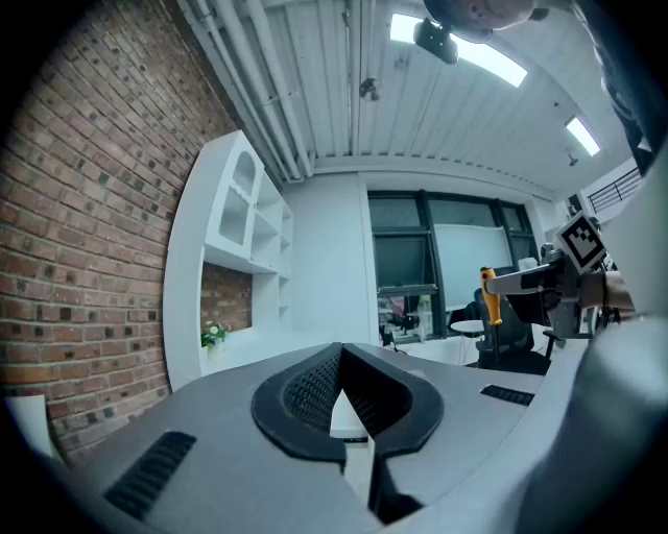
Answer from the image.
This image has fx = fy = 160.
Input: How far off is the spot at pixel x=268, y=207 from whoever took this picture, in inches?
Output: approx. 49.3 inches
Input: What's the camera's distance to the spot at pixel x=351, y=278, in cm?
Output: approx. 173.3 centimeters
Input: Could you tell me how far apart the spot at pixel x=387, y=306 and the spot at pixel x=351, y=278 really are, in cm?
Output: approx. 72.7 centimeters
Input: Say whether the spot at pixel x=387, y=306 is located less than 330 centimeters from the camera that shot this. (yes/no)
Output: yes
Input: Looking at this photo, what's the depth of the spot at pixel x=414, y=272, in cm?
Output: approx. 214.6 centimeters
